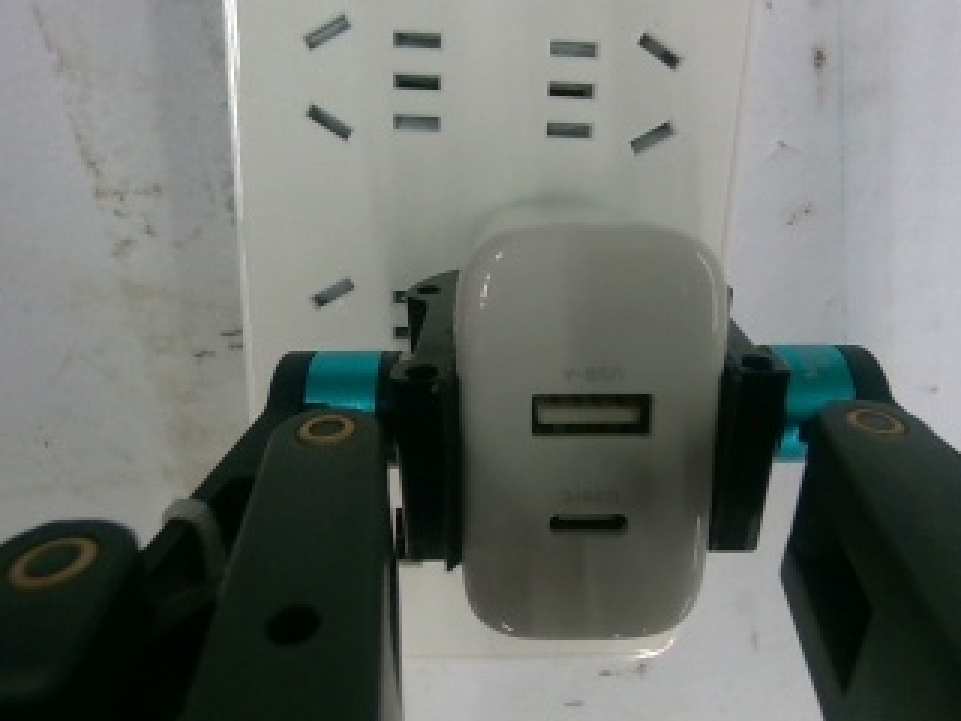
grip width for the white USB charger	0.024 meters.
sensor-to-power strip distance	0.109 meters.
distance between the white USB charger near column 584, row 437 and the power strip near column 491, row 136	0.065 meters.
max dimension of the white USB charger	0.043 meters.
